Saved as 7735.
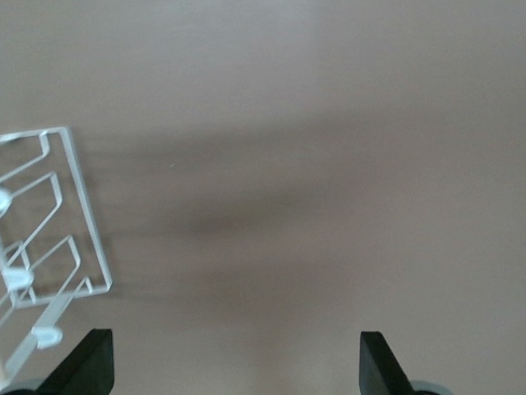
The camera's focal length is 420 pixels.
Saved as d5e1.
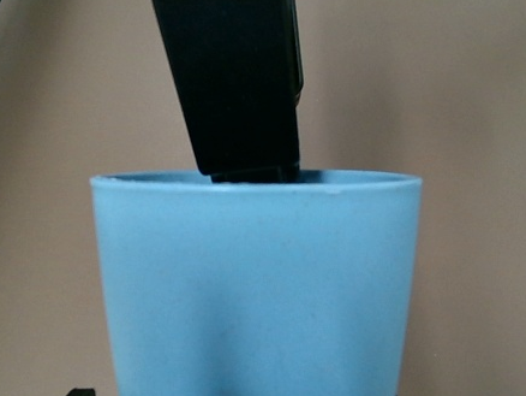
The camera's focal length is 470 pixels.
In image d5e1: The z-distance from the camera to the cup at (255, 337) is 9.6 cm.
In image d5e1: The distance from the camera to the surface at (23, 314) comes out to 51.7 cm.
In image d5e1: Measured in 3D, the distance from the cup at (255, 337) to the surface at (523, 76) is 70.9 cm.
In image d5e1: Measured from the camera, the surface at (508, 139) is 61.3 cm away.
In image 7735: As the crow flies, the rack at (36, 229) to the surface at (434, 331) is 60.3 cm.
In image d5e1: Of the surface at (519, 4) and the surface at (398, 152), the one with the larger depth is the surface at (519, 4).
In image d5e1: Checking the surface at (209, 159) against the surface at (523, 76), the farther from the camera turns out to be the surface at (523, 76).
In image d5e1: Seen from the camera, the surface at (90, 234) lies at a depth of 56.5 cm.
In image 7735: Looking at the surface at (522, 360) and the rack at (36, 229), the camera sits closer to the rack at (36, 229).
